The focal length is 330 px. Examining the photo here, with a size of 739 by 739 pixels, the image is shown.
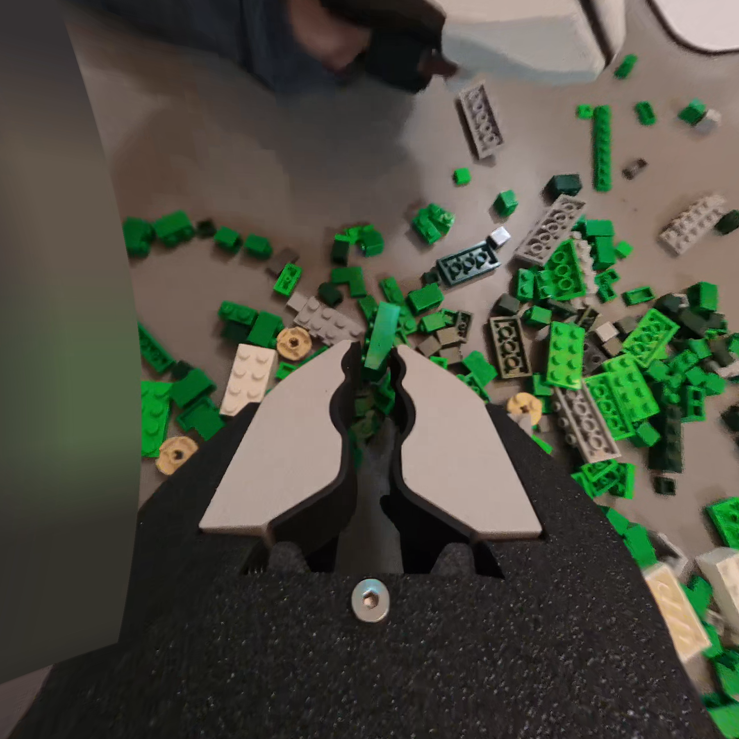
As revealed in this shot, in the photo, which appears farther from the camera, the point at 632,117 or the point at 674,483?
the point at 632,117

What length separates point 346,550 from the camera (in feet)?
0.459

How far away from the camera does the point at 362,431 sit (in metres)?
0.147

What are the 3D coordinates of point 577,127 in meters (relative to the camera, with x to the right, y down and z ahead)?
(0.133, -0.155, 0.211)

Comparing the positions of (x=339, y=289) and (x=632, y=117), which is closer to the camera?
(x=339, y=289)

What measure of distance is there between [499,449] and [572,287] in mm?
135

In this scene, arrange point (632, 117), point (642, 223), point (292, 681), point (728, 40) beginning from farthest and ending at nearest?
point (728, 40) → point (632, 117) → point (642, 223) → point (292, 681)

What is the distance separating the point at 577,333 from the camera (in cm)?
15.9

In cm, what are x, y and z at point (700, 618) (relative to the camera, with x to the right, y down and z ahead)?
(14.3, 10.8, 14.0)

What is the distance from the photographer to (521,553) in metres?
0.059

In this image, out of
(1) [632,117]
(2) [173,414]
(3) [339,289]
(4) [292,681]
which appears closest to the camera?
(4) [292,681]

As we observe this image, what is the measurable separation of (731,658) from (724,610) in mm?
17

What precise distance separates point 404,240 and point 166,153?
5.41 inches

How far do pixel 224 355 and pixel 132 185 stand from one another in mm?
106

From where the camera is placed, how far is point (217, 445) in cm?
8.0

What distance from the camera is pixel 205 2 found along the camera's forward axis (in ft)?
0.568

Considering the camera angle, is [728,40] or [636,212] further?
[728,40]

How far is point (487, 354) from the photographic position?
167 mm

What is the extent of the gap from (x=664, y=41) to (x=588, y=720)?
38.9 centimetres

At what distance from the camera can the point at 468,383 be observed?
158 mm

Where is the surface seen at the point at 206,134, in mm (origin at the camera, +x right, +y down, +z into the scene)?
(-91, -131, 186)

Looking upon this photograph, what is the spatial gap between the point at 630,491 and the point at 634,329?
0.082 m

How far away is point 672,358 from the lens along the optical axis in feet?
0.562
